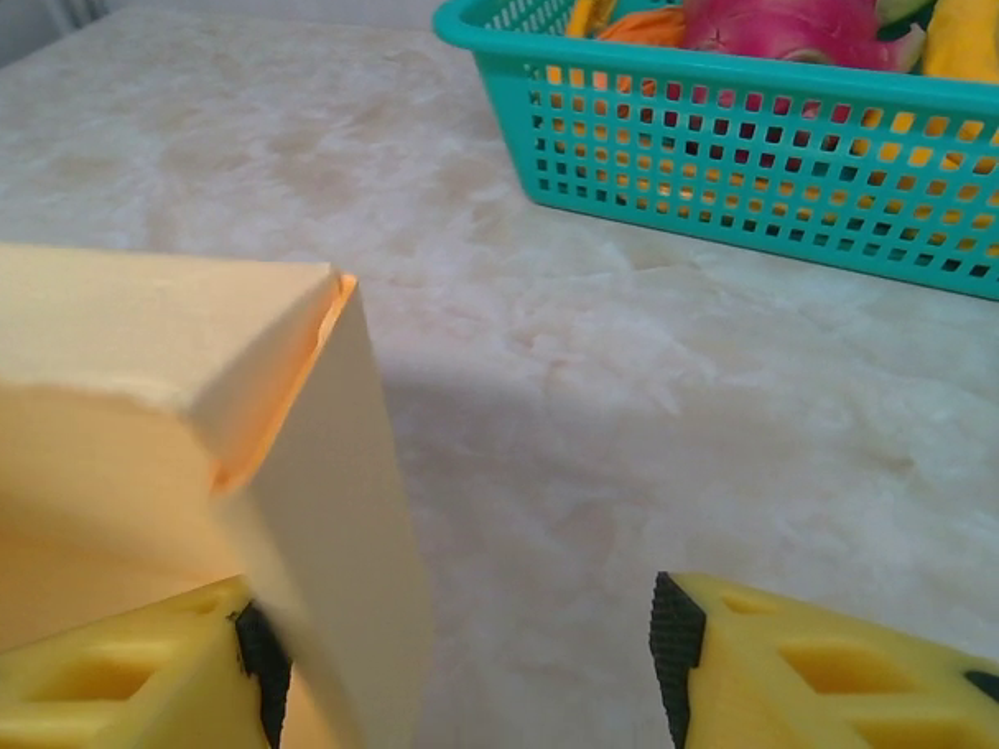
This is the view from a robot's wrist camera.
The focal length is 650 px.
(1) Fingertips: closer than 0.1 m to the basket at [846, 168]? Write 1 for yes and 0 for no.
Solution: 0
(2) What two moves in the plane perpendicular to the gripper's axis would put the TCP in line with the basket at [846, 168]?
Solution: right by 0.156 m; up by 0.028 m
